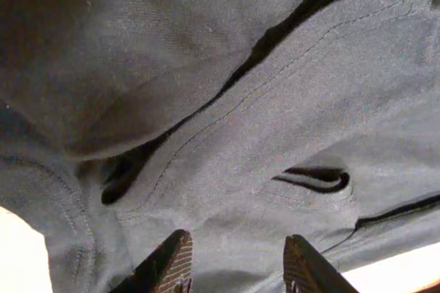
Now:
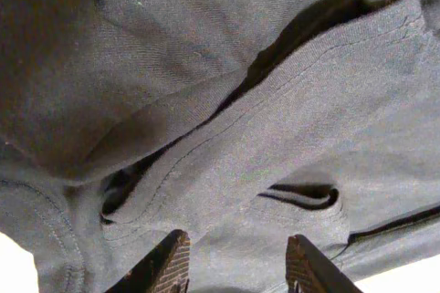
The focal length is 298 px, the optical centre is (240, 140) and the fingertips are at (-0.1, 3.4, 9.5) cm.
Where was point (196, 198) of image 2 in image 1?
[197, 186]
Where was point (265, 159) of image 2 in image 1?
[268, 148]
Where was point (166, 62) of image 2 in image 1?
[177, 33]
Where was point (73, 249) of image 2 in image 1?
[84, 230]
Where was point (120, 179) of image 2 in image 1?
[122, 166]
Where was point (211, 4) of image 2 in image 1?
out of view
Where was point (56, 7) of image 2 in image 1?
out of view
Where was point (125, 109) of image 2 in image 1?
[133, 79]
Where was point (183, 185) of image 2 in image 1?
[185, 173]
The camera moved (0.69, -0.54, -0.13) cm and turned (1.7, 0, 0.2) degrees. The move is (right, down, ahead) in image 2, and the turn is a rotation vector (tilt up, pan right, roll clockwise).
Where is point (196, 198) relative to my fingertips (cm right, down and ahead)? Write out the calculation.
Same point in image 1: (197, 186)
Lens distortion: small
With the camera's turn undone = (197, 186) rotated by (-1.7, 0, -0.2) degrees = (197, 195)
Parallax in y = 195 - 198 = -3 px, too small to triangulate
Depth by eye: about 16.8 cm
Right of the camera = (x - centre x) * depth / focal length = (196 - 240) * 16.8 / 298 = -2.5 cm
Down from the camera = (y - centre y) * depth / focal length = (198 - 140) * 16.8 / 298 = 3.3 cm
From the fingertips = (right, down, depth) - fingertips = (-2.5, 3.3, 16.8) - (-0.1, 3.4, 9.5) = (-2.4, -0.1, 7.3) cm
Would the fingertips close on that exact spot? no
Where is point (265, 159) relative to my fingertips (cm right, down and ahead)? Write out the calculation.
Same point in image 1: (268, 148)
Lens distortion: small
With the camera's turn undone = (268, 148) rotated by (-1.7, 0, -0.2) degrees = (268, 157)
Parallax in x = 268 - 265 = 3 px, too small to triangulate
Depth by eye: about 16.9 cm
Right of the camera = (x - centre x) * depth / focal length = (265 - 240) * 16.9 / 298 = 1.4 cm
Down from the camera = (y - centre y) * depth / focal length = (159 - 140) * 16.9 / 298 = 1.1 cm
From the fingertips = (right, down, depth) - fingertips = (1.4, 1.1, 16.9) - (-0.1, 3.4, 9.5) = (1.5, -2.3, 7.4) cm
Would the fingertips close on that exact spot? no
